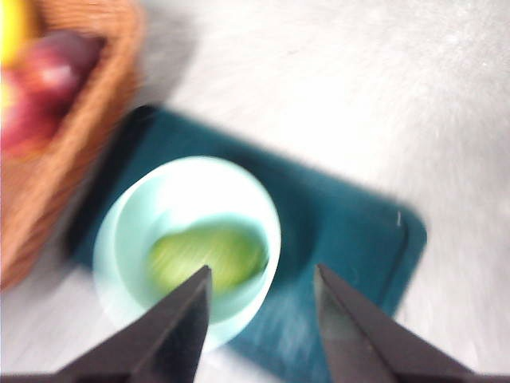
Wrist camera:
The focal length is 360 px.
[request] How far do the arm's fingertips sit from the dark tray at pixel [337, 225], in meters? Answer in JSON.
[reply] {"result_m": 0.162}
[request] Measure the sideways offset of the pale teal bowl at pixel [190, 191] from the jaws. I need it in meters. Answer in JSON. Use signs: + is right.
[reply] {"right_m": -0.055}
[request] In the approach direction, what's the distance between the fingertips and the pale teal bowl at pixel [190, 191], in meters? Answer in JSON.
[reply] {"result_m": 0.152}
